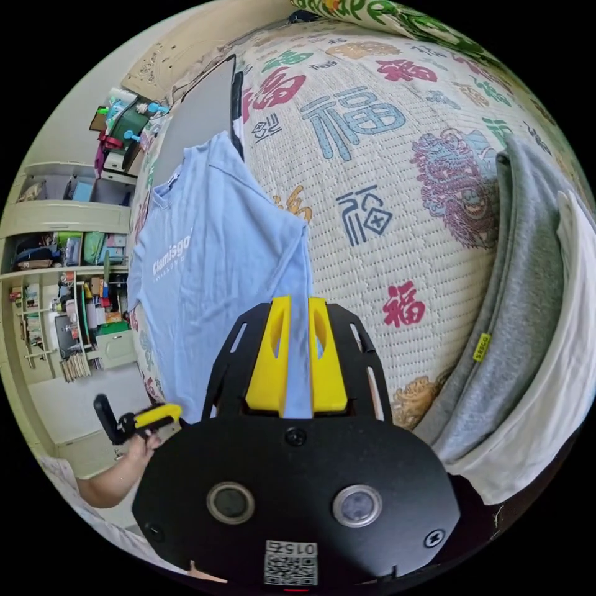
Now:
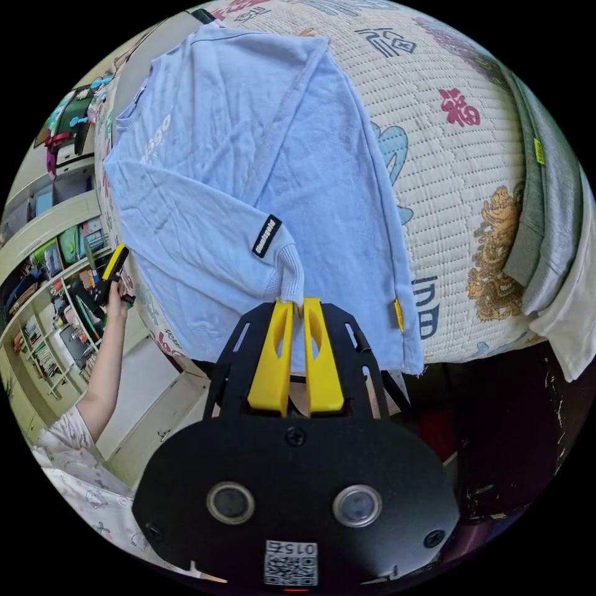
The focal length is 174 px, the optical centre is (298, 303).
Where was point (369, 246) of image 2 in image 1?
[299, 404]
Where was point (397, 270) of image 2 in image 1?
hidden
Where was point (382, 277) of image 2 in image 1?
hidden
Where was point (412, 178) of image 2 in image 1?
hidden
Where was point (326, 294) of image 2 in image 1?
hidden
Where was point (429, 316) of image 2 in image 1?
hidden
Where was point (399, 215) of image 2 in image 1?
hidden
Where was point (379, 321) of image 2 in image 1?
hidden
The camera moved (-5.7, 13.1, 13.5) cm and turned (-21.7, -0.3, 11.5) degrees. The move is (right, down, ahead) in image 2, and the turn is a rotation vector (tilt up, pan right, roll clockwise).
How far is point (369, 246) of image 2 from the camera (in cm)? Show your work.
Match in image 1: (299, 404)
Lens distortion: too large to triangulate
Depth ~ 19.6 cm
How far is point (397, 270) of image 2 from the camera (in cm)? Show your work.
Match in image 1: hidden, so can't triangulate
Depth ~ 19.7 cm
